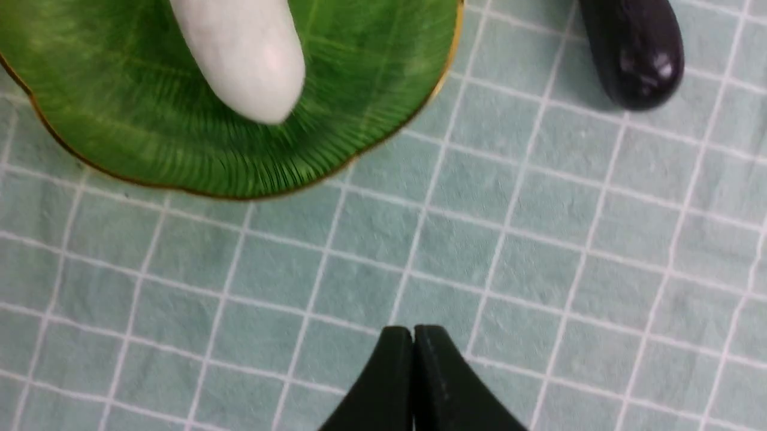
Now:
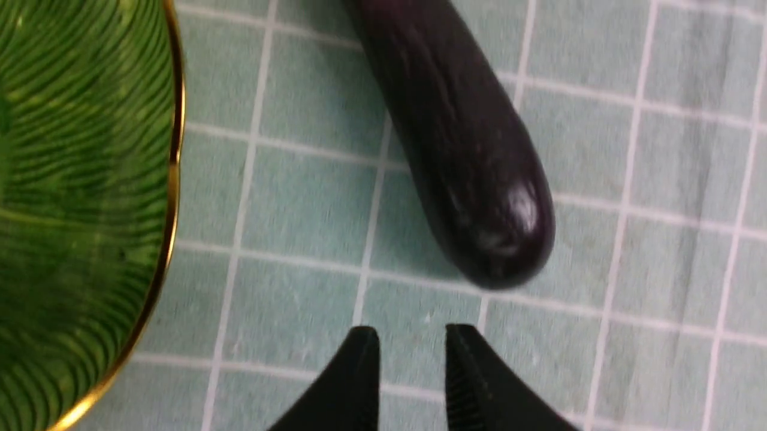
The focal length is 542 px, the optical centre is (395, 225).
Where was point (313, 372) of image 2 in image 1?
[504, 158]
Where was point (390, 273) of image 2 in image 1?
[561, 103]
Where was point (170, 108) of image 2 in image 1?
out of view
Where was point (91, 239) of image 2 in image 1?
[387, 59]
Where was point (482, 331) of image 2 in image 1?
[618, 148]
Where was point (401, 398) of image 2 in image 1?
[558, 178]
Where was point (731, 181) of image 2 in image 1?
out of view
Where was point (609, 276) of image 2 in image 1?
[709, 121]
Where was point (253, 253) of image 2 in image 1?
[476, 80]
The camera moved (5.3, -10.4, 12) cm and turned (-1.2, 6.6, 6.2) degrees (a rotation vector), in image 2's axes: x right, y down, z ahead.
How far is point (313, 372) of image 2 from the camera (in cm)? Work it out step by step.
In image 1: (504, 158)
Lens distortion: small
With the camera's turn undone = (504, 158) rotated by (1.2, -6.6, -6.2) degrees = (432, 140)
Shift in y = 140 - 372 = -232 px
Pixels from centre = 140 - 225 = -85 px
Depth = (focal length * move down - pixels from centre * move ahead) / shift = (542 * (-10.4) - (-85) * 12) / (-232) = (-5636.8 - (-1020)) / (-232) = -4616.8 / (-232) = 19.9 cm
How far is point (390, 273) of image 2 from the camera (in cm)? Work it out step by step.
In image 1: (561, 103)
Lens distortion: small
With the camera's turn undone = (561, 103) rotated by (1.2, -6.6, -6.2) degrees = (481, 81)
Shift in y = 81 - 273 = -192 px
Pixels from centre = 81 - 225 = -144 px
Depth = (focal length * move down - pixels from centre * move ahead) / shift = (542 * (-10.4) - (-144) * 12) / (-192) = (-5636.8 - (-1728)) / (-192) = -3908.8 / (-192) = 20.4 cm
